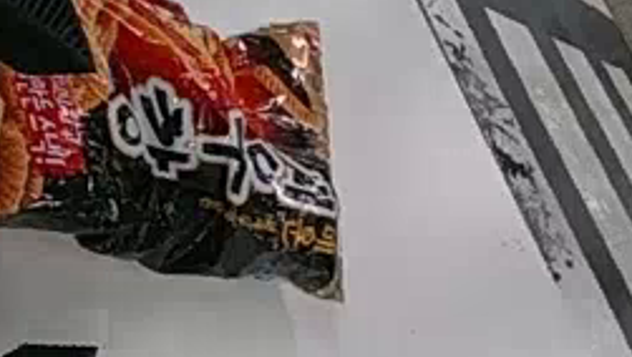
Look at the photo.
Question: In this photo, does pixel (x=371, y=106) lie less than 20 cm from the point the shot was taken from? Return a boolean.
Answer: false

